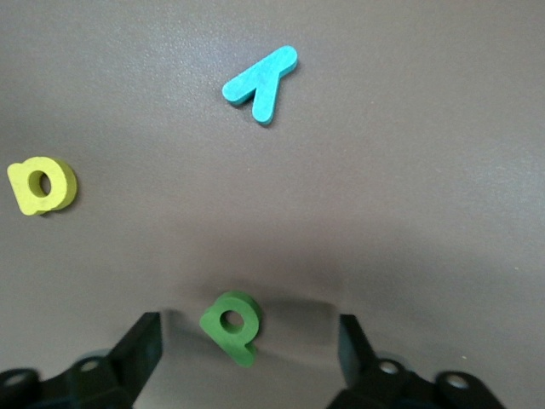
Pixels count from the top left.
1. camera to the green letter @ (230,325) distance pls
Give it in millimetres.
~156 millimetres
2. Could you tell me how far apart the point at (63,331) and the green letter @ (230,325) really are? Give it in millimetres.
~84 millimetres
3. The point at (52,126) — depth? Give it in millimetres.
~151 millimetres
